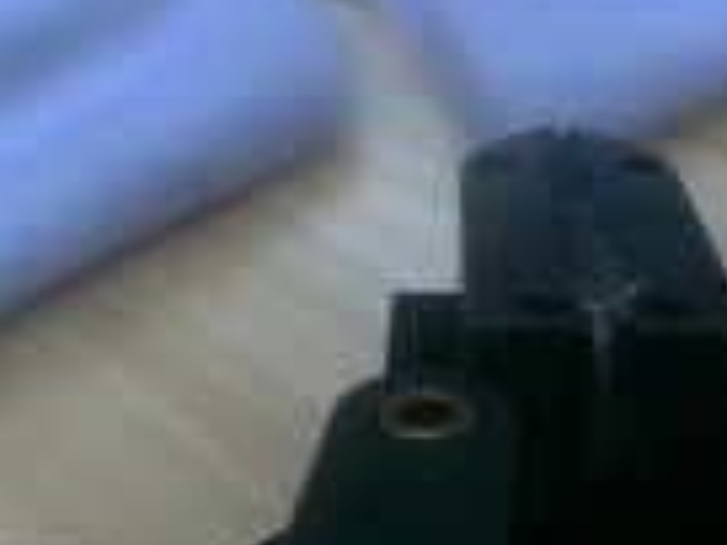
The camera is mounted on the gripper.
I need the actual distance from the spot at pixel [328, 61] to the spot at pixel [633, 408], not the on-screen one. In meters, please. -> 0.096 m.
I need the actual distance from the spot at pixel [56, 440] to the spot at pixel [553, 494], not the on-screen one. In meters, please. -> 0.086 m.
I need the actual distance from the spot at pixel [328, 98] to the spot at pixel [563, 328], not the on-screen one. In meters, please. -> 0.092 m.
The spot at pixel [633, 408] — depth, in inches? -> 3.0 in.
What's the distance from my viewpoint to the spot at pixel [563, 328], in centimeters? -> 7.6 cm.
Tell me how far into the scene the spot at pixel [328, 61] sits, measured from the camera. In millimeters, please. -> 162 mm.
